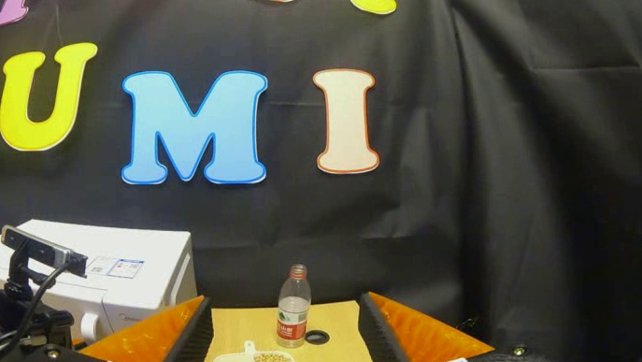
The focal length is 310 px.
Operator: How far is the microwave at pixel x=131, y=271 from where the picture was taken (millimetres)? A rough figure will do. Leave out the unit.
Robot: 357
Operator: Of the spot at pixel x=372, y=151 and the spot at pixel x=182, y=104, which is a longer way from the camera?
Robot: spot at pixel x=372, y=151
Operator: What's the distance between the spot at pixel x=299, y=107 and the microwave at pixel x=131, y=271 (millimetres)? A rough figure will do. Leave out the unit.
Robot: 536
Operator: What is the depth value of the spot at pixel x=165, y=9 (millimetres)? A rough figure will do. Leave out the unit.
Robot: 562
